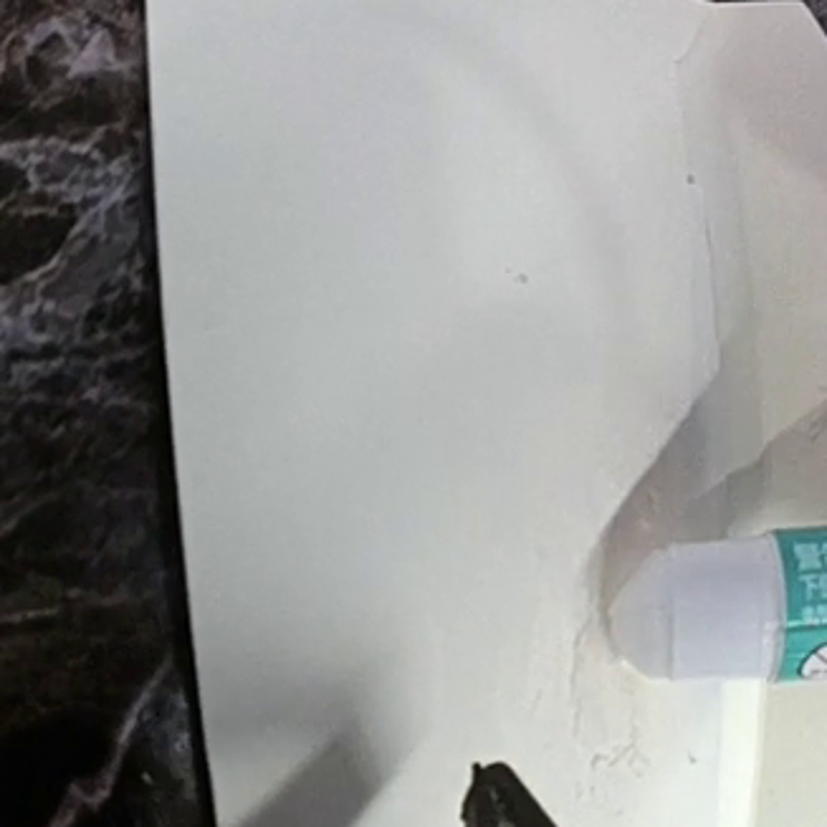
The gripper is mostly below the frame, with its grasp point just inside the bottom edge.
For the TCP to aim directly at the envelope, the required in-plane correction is 35 mm right and 46 mm up.
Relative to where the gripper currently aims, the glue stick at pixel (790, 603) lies 64 mm right and 14 mm up.
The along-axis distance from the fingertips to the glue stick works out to 17 mm.
